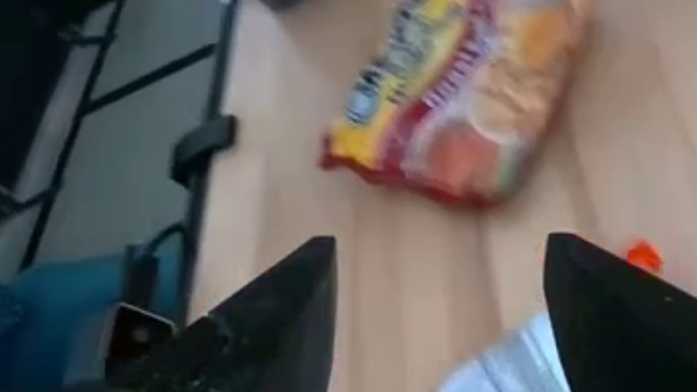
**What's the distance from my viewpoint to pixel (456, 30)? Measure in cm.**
About 31.3 centimeters from the camera.

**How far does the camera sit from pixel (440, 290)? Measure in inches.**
That's 11.3 inches.

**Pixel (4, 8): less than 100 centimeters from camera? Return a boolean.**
false

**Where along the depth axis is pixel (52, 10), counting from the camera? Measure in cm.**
Roughly 68.2 centimeters.

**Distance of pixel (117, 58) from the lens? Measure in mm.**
Somewhere near 2639 millimeters.

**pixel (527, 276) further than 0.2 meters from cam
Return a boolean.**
true

